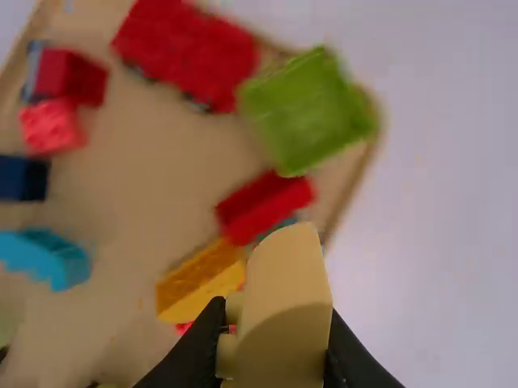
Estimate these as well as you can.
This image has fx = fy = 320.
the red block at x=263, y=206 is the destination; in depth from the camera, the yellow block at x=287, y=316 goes farther
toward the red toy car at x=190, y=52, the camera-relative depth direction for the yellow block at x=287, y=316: farther
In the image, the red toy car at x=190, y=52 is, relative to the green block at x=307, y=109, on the left.
